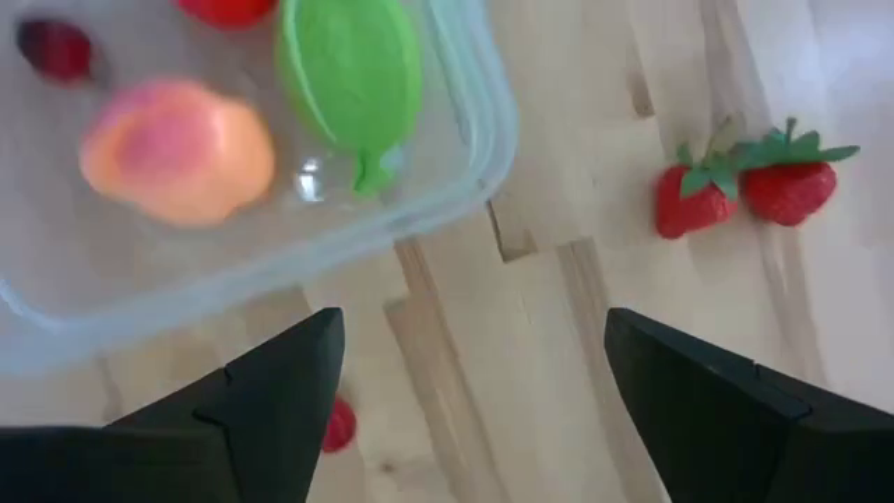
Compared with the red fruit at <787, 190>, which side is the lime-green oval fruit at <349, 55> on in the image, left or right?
left
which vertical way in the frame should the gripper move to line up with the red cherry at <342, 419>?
down
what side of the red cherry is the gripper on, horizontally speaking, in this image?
right
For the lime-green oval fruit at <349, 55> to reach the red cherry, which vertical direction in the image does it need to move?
down
